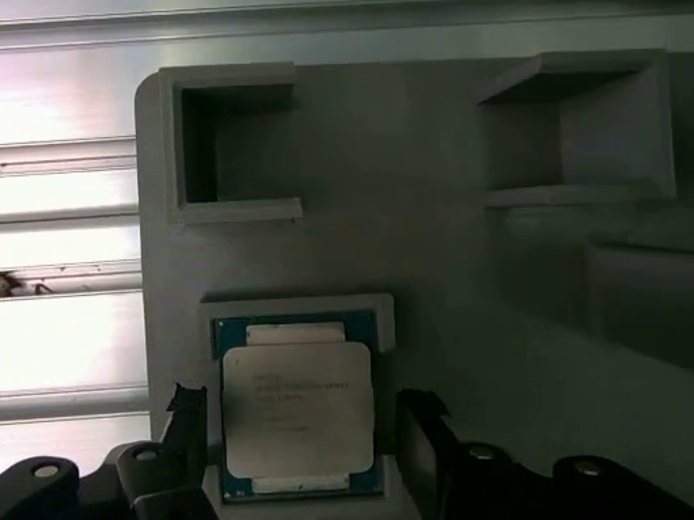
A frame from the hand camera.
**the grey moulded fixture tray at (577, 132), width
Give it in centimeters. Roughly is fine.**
About 5 centimeters.

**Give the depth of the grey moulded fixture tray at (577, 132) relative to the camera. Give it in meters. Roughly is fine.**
About 0.16 meters.

